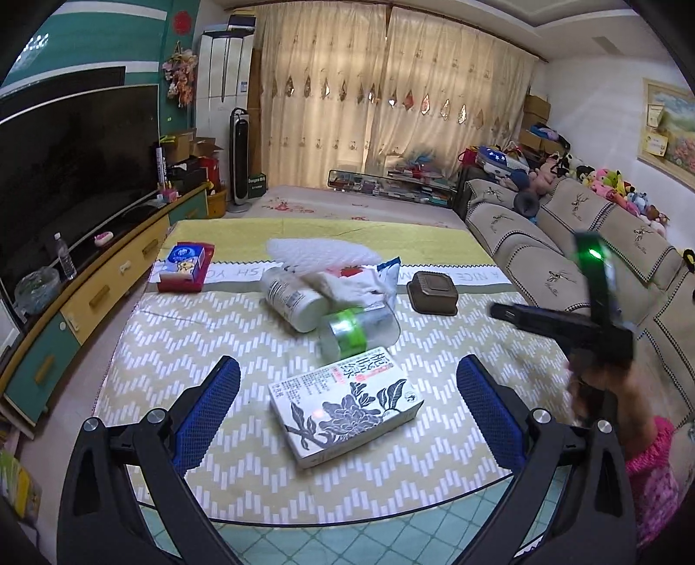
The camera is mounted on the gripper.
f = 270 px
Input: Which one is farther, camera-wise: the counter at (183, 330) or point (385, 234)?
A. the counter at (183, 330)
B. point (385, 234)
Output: B
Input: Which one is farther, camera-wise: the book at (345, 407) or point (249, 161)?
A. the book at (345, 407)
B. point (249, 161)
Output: B
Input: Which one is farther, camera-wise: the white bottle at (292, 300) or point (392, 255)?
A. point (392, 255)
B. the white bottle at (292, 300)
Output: A
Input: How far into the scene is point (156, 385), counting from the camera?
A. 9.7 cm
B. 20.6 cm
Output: B
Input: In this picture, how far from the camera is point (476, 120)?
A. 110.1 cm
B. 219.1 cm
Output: B
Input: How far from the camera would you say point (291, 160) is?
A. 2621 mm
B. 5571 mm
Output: A
